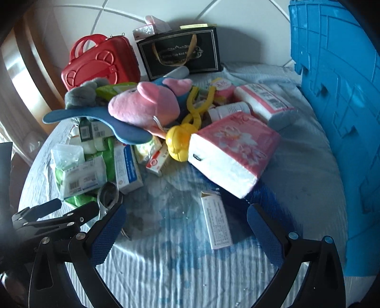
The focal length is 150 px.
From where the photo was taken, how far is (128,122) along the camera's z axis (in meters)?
0.217

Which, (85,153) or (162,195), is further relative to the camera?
(85,153)

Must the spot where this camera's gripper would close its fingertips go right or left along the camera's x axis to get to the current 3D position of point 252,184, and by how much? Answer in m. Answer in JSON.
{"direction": "right", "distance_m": 0.065}

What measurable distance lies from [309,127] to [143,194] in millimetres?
360

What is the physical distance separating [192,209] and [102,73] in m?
0.502

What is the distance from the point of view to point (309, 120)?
0.787ft

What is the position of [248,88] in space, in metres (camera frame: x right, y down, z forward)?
(0.126, -0.152, 0.260)

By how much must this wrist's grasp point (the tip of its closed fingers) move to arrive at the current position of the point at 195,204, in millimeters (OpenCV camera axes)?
(11, 23, 73)

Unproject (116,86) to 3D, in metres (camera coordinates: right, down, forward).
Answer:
(-0.168, -0.178, 0.285)

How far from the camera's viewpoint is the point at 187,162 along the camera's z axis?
0.246 metres

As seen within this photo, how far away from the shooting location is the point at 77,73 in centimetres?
34.3

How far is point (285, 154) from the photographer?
21.3 cm

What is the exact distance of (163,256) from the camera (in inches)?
6.45

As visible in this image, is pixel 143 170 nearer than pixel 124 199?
No

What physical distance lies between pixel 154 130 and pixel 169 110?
1.59 inches

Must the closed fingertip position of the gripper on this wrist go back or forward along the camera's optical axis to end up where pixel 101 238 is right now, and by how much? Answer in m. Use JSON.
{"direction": "back", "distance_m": 0.062}

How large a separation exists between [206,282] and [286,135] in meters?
0.280

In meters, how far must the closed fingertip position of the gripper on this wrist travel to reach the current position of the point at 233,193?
0.063

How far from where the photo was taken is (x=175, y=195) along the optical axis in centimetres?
21.6

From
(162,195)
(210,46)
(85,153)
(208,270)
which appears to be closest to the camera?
(208,270)

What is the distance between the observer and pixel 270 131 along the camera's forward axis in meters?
0.185

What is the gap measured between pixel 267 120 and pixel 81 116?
342 millimetres

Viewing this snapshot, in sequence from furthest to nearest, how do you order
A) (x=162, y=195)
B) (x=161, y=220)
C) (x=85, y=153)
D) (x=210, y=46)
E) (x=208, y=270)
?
1. (x=210, y=46)
2. (x=85, y=153)
3. (x=162, y=195)
4. (x=161, y=220)
5. (x=208, y=270)

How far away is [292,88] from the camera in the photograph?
12.50 inches

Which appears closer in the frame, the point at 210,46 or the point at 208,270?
the point at 208,270

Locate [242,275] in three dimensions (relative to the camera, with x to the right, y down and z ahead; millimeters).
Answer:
(69, 141, 132)

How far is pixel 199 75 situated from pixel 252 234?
1.612ft
